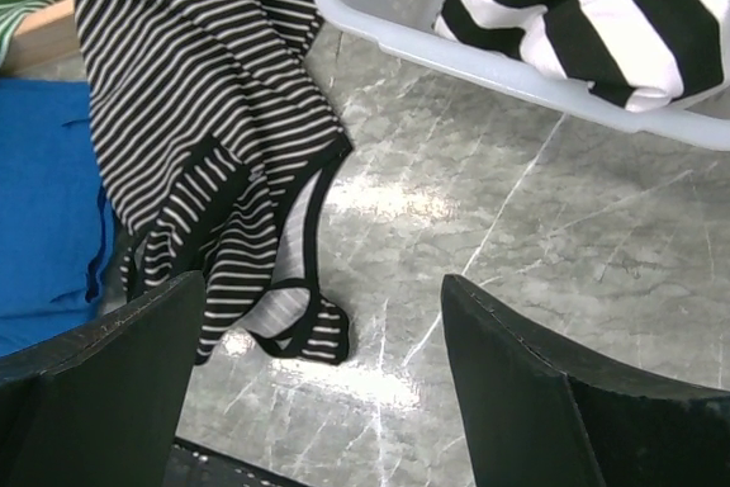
Best lateral move for the gripper to clear the black-and-white striped garment @ [197, 65]: right.
To reach the blue cloth @ [17, 208], the black-and-white striped garment @ [197, 65] would have to move horizontally in the image, toward the left.
